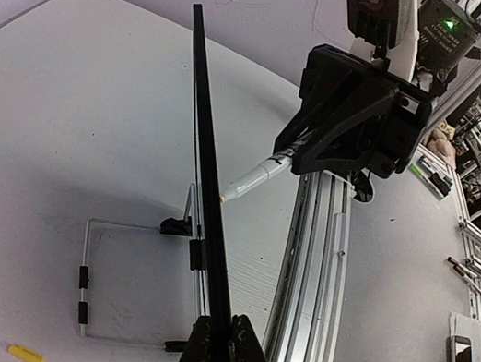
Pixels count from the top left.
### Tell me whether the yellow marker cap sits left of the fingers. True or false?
True

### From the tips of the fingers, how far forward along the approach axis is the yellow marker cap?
7.7 centimetres

